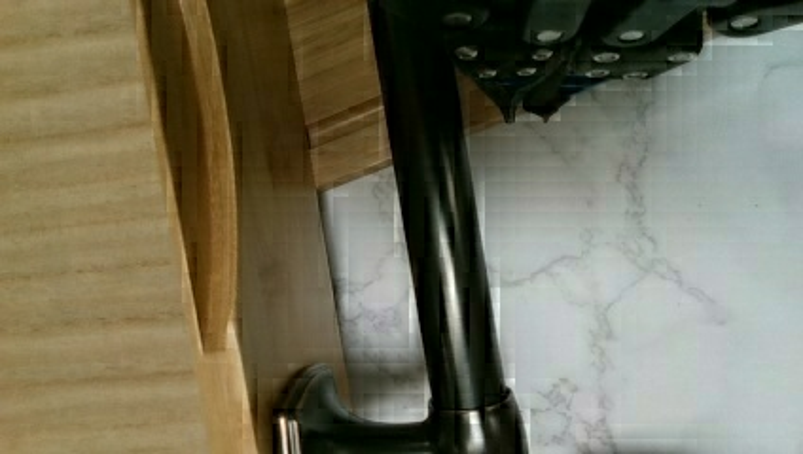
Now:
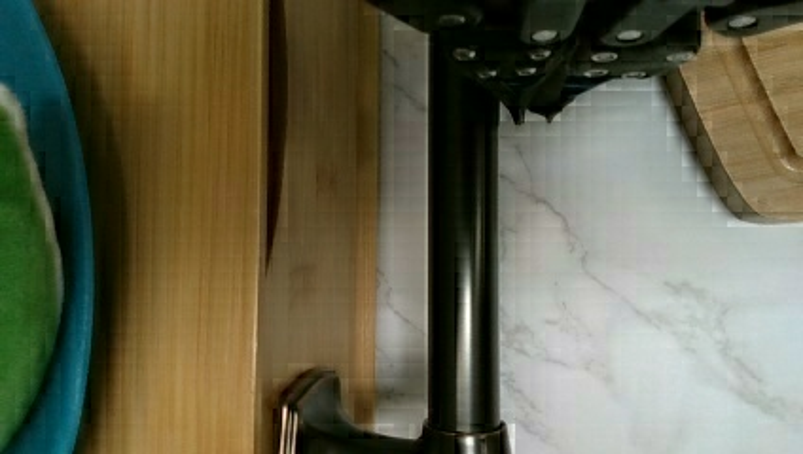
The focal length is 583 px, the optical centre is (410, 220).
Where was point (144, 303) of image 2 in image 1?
out of view
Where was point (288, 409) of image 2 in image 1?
moved
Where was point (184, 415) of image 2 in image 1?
out of view
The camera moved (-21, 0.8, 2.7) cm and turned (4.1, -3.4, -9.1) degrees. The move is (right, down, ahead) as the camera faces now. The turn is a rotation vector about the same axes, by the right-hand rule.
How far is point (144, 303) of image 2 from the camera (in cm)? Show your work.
Match in image 1: out of view, so can't triangulate
Depth ≈ 14.4 cm
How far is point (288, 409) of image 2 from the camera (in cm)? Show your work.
Match in image 1: it moved, so can't triangulate
Depth ≈ 14.9 cm
